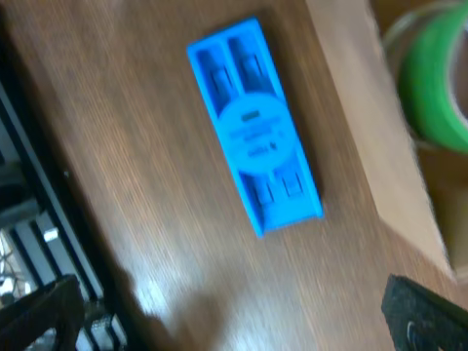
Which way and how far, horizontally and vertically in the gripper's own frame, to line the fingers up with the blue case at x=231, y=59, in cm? left by 0.4 centimetres, up by 5.3 centimetres
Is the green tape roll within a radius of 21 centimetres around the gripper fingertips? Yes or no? yes
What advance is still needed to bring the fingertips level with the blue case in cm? 15.8 centimetres
